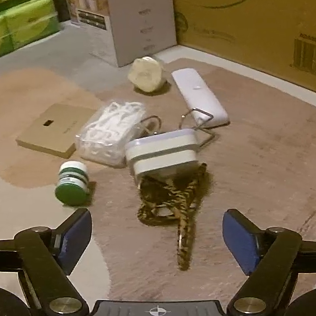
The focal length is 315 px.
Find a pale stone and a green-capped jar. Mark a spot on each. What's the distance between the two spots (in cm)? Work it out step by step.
Pale stone: at (145, 74), depth ≈ 43.2 cm
Green-capped jar: at (72, 180), depth ≈ 28.4 cm
Offset across the image ≈ 14.3 cm
Depth offset = 43.2 − 28.4 = 14.8 cm
Straight-line distance = √(offset across the image² + depth offset²) = √(14.3² + 14.8²) = 20.6 cm
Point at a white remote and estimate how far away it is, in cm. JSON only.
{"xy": [200, 97], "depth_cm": 38.8}
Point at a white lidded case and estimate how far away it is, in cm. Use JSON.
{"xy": [163, 154], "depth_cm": 26.3}
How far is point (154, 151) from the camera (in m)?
0.260
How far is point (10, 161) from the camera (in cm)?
35.6
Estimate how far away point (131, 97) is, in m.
0.441
